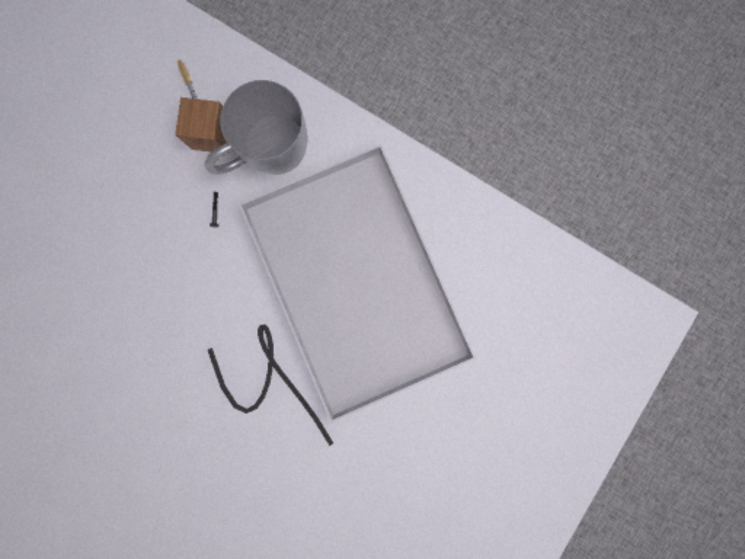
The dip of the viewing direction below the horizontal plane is 87 deg.
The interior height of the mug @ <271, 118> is 6.5 cm.
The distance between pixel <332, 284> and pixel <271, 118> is 21.5 cm.
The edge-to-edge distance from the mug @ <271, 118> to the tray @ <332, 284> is 1.5 cm.
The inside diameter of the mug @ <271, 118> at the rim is 8.3 cm.
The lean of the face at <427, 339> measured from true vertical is 90 deg.
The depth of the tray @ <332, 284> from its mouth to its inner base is 2.2 cm.
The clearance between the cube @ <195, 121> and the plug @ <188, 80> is 0.9 cm.
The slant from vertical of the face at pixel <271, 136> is 90 deg.
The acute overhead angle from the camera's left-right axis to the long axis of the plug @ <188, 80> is 67 deg.
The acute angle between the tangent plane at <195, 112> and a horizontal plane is 0 deg.
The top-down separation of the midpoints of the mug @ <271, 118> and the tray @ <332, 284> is 19.3 cm.
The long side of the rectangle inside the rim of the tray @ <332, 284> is 26.6 cm.
